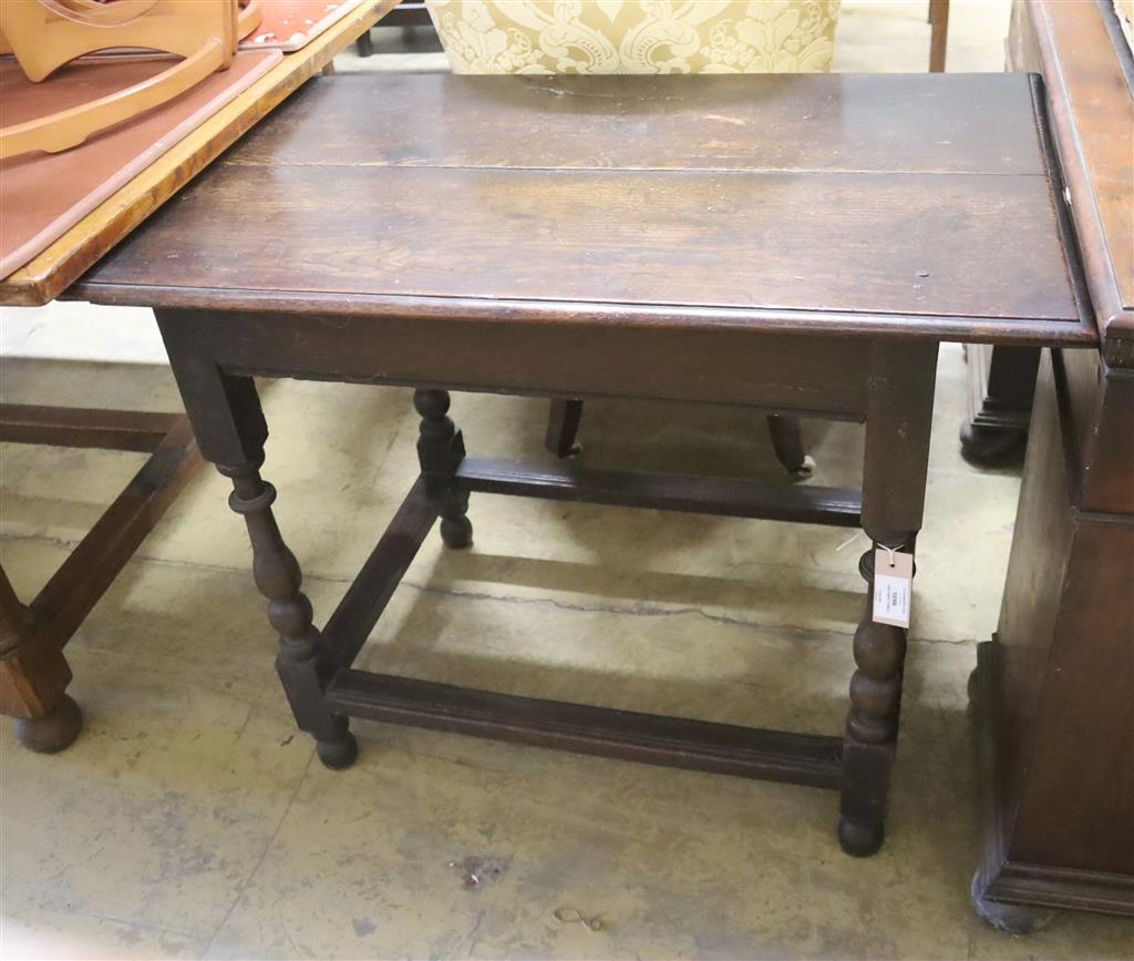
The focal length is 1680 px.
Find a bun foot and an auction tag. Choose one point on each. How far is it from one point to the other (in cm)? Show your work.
Bun foot: at (1007, 913), depth ~ 172.8 cm
Auction tag: at (893, 586), depth ~ 159.7 cm
Gap across the image ~ 37.3 cm
Depth gap = 172.8 - 159.7 = 13.1 cm
Straight-line distance = sqrt(gap across the image**2 + depth gap**2) = sqrt(37.3**2 + 13.1**2) = 39.5 cm
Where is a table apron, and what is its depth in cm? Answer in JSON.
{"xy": [537, 359], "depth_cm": 152.5}
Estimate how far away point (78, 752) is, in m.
2.055
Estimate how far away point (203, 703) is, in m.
2.108
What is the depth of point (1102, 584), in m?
1.475
